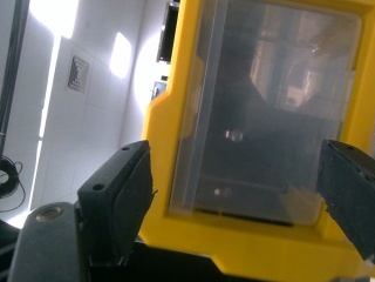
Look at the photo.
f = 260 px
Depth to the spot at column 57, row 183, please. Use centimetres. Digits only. 280.2
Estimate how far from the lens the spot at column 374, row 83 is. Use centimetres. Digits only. 11.7
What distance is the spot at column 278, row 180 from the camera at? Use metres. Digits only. 0.131
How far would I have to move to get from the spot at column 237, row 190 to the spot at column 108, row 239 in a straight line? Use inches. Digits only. 3.2
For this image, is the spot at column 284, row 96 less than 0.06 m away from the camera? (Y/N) N
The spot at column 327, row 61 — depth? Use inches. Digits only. 4.9
